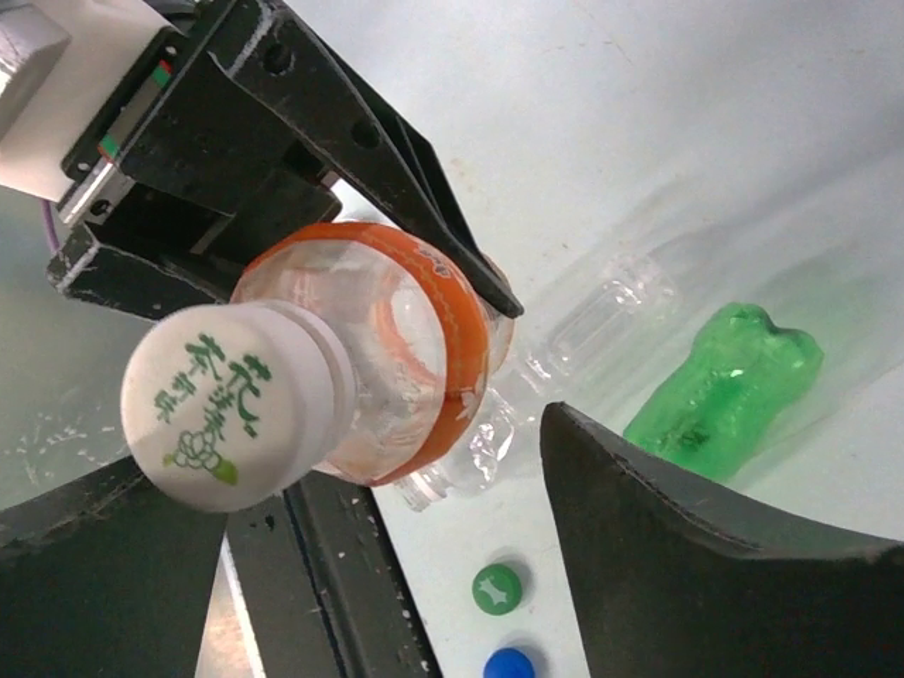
> Suppose the robot spins its wrist half a turn around the camera's viewing axis. Would the white cap near <238, 396> then appear right or left of the green bottle near <745, 373>?
Right.
> In a depth visualization where nearer surfaces are drawn brighter, which would appear darker, the green cap near <496, 582> or the white cap near <238, 396>?
The green cap.
> Under the rule 'ignore the green bottle near <745, 373> unless it is the nearer of it and the white cap near <238, 396> to the lens', is the green bottle near <745, 373> ignored?
Yes.
> Which of the green cap near <496, 582> or the green bottle near <745, 373> does not have the other one to its right, from the camera's view?
The green bottle.
> If sunlight bounced off a mirror at the white cap near <238, 396> and landed on the green cap near <496, 582>, which way in the frame would the reflected light travel, left or right?
Right.
